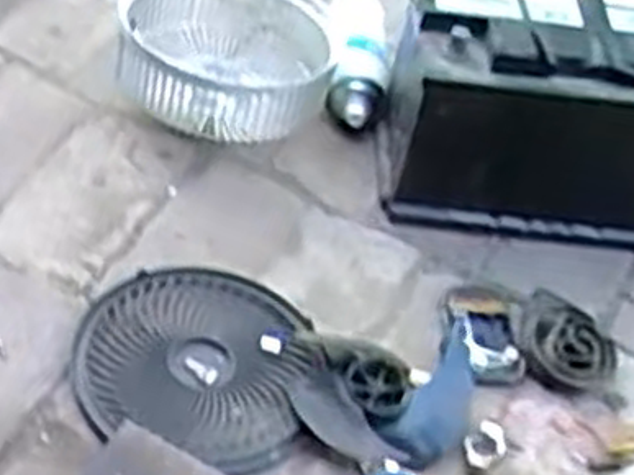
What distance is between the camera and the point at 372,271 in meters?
1.05

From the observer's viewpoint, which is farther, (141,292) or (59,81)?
(59,81)

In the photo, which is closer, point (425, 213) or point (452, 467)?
point (452, 467)

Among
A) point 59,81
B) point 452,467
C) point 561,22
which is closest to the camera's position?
point 452,467

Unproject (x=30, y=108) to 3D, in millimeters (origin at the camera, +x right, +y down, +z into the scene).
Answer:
(-290, -131, 1153)

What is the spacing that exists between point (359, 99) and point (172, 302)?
29.2cm

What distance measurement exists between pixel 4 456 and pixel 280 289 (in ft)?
0.93

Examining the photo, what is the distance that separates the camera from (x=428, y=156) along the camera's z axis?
1066 mm

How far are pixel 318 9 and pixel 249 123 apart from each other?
177mm

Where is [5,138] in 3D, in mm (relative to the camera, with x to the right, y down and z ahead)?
(-307, -99, 1121)

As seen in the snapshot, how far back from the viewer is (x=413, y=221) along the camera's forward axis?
1.08 metres

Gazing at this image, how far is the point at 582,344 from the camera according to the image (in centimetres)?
98.8

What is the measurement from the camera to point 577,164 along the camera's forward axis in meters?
1.03

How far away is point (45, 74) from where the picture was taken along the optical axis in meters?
1.18

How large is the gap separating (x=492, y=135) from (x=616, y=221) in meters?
0.15

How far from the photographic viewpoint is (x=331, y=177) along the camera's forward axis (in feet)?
3.69

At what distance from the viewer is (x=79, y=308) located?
0.96 meters

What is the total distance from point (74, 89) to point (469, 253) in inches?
16.95

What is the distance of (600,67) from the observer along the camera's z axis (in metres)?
0.97

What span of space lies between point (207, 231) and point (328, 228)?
0.374ft

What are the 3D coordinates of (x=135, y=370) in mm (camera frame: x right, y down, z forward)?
(-146, 107, 915)

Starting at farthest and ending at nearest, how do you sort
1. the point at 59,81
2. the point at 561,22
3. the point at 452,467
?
the point at 59,81
the point at 561,22
the point at 452,467
